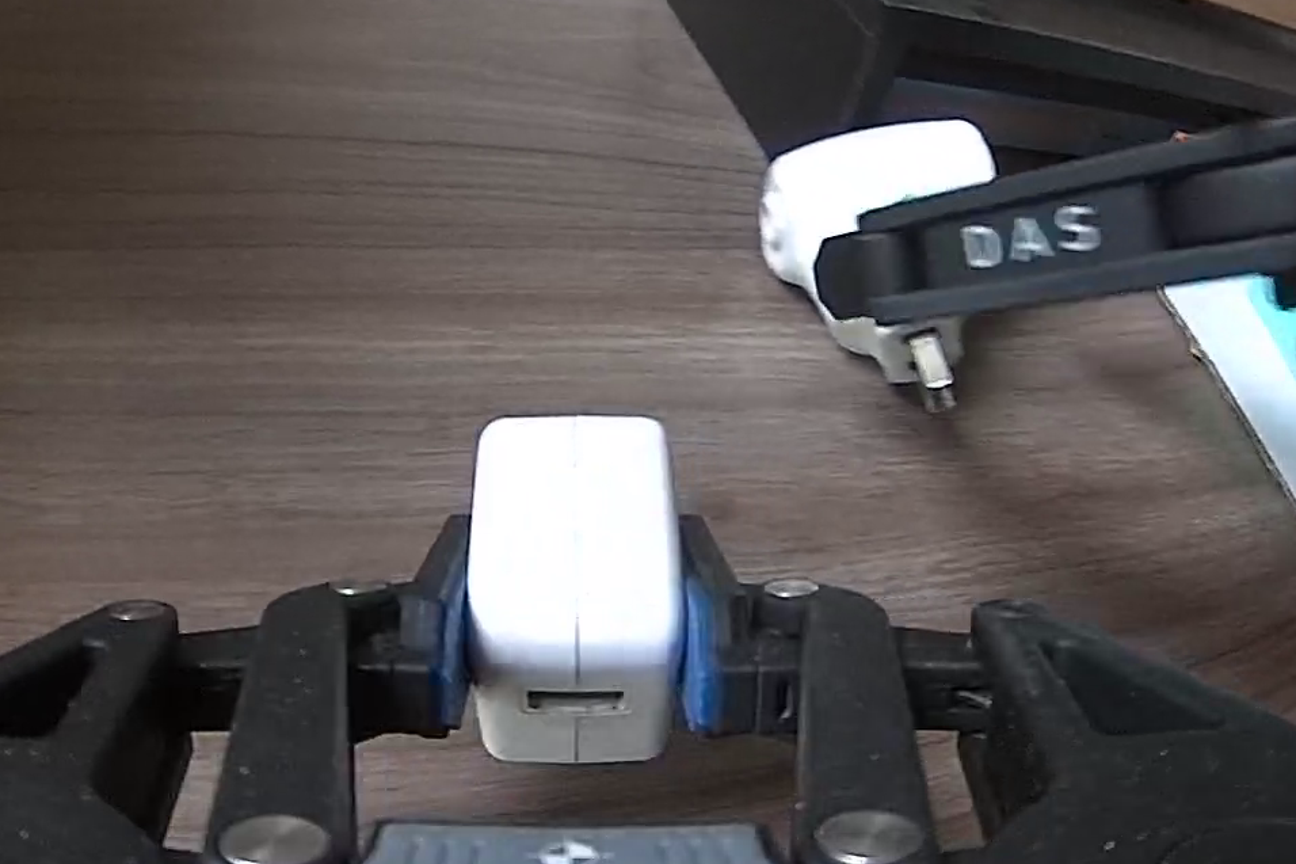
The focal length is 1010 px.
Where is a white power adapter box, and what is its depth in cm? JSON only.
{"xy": [576, 592], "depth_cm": 12.4}
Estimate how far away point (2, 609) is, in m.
0.163
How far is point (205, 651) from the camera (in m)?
0.095
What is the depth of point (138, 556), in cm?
18.0
